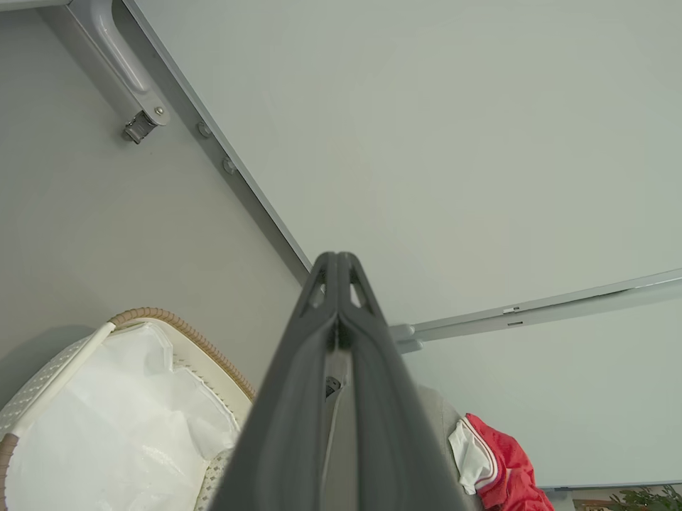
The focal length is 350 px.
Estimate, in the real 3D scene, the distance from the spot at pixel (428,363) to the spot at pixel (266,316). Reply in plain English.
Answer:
It comes to 50.8 cm.
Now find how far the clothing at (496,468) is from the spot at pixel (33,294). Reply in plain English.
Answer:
79.7 cm
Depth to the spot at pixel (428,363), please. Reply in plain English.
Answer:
101.8 cm from the camera.
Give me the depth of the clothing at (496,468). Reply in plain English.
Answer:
Its depth is about 61.5 cm.
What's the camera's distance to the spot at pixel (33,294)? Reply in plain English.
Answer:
42.2 cm, roughly.
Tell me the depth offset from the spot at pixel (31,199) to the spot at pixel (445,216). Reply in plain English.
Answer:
The spot at pixel (445,216) is farther by 30.1 cm.
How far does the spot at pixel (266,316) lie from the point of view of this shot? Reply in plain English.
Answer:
Maybe 83.2 cm.
